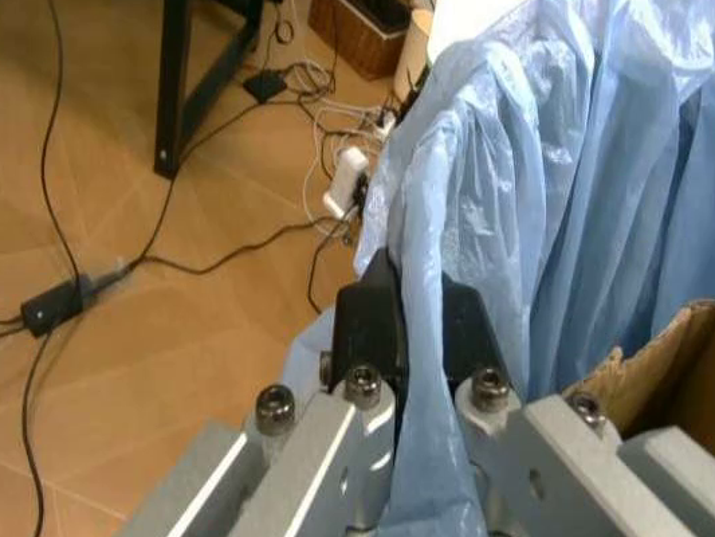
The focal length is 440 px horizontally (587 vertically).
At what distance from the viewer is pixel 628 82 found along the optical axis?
149 mm

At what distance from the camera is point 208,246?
113.6cm

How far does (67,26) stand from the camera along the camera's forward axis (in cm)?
139.6

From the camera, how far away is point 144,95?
1357mm

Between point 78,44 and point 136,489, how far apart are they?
1.116m

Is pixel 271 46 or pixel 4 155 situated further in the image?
pixel 271 46

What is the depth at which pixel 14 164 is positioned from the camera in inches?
41.40

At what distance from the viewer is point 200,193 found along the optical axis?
1.221 meters

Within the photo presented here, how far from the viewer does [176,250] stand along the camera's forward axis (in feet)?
3.583

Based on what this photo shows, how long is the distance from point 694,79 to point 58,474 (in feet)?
3.066

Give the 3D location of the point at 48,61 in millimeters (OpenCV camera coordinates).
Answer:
(-899, -454, 1281)

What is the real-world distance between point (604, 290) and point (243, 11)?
1781 millimetres

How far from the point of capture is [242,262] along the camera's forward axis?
1148mm

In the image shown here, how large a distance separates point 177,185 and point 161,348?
0.406 meters

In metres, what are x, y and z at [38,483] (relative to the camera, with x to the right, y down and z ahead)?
(-0.540, 0.274, 0.738)

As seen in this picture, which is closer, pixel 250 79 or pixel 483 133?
pixel 483 133

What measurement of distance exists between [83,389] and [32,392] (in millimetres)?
80

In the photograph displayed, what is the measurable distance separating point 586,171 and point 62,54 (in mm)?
1560

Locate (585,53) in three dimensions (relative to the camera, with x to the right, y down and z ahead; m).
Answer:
(0.077, -0.054, 0.144)

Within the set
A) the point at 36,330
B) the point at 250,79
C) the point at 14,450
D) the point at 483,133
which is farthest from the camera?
the point at 250,79

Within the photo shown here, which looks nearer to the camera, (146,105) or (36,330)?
(36,330)

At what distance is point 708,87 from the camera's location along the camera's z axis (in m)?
0.149

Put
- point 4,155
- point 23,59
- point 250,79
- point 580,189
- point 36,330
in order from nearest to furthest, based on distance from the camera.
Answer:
1. point 580,189
2. point 36,330
3. point 4,155
4. point 23,59
5. point 250,79
